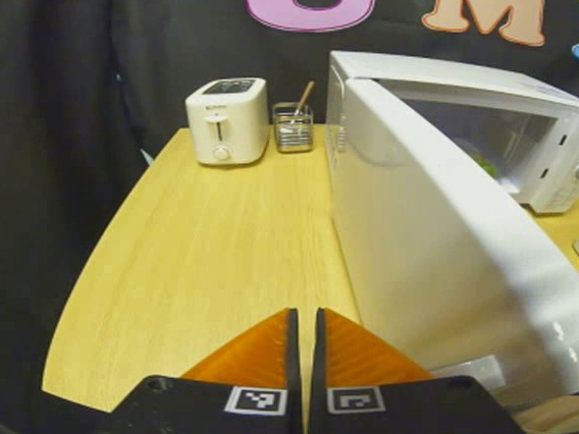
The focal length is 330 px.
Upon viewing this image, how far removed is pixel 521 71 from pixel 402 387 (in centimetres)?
88.1

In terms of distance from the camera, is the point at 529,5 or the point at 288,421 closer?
the point at 288,421

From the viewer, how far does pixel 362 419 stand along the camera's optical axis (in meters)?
0.064

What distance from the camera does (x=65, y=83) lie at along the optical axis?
1.506 feet

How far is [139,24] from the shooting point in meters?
0.538

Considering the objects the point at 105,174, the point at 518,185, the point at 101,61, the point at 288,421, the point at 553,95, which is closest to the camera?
the point at 288,421

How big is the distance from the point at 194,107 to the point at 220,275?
321 mm

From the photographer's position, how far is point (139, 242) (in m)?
0.425

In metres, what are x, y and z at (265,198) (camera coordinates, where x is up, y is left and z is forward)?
(0.033, 0.038, 0.511)

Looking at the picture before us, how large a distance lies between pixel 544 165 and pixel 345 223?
326mm

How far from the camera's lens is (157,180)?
1.823 feet

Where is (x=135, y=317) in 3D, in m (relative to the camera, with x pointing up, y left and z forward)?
(-0.131, 0.176, 0.325)

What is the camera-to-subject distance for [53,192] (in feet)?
1.577

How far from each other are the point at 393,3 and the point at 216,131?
478 mm

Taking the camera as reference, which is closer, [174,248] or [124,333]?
[124,333]

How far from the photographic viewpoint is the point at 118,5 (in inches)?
19.34

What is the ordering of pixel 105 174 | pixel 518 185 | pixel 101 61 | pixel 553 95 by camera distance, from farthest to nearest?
pixel 105 174 → pixel 101 61 → pixel 518 185 → pixel 553 95

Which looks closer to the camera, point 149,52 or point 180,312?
point 180,312

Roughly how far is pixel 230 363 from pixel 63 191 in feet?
1.946

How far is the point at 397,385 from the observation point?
3.01 inches

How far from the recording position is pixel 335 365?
0.099 m

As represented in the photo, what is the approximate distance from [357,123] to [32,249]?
554 millimetres

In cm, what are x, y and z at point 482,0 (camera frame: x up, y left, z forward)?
(53.8, -42.3, 46.6)
